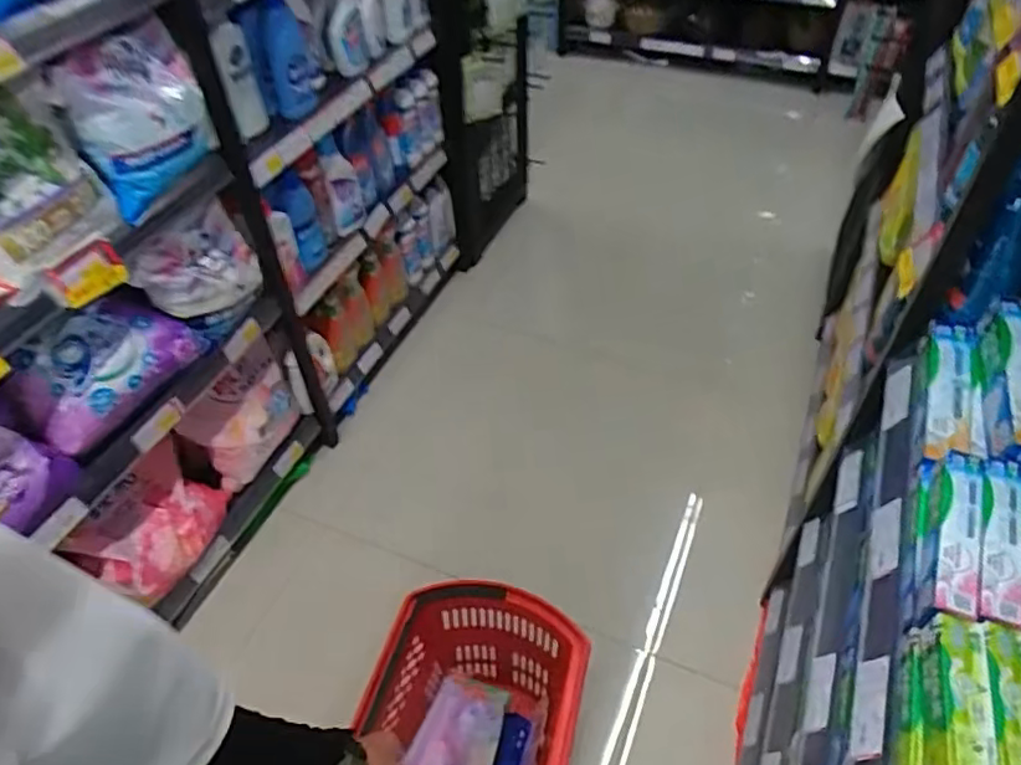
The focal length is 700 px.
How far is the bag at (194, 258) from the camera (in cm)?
127.2
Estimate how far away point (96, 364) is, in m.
1.137
